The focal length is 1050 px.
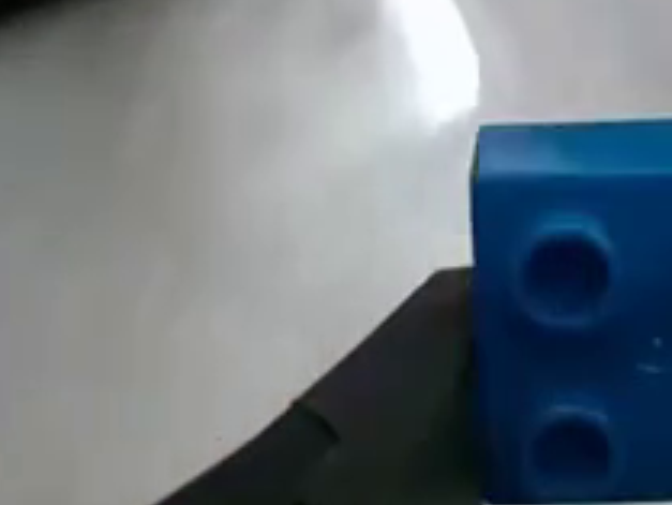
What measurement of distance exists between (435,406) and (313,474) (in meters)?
0.012

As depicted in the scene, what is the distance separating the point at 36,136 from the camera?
0.364m

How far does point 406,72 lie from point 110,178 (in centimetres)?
9.8

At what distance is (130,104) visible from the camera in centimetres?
36.2

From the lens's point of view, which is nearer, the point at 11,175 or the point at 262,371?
the point at 262,371

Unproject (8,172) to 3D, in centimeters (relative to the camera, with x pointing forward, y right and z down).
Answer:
(35.7, -10.3, -2.7)

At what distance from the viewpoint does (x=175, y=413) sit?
11.22 inches

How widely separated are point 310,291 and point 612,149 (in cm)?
20.8

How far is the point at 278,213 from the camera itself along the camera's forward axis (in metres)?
0.314

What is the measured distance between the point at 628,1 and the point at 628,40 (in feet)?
0.059

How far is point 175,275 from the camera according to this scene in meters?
0.313

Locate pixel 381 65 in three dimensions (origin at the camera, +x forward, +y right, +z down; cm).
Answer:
(33.9, 1.5, -6.1)

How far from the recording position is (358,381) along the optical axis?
8.0cm

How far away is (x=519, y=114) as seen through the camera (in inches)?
12.16

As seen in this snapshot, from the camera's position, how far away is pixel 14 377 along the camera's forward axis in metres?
0.308

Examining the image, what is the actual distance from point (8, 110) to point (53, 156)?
33 mm

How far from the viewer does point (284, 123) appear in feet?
1.105

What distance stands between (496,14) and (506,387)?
10.53 inches

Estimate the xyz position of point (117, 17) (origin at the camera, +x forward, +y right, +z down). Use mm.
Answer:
(392, -78, -86)
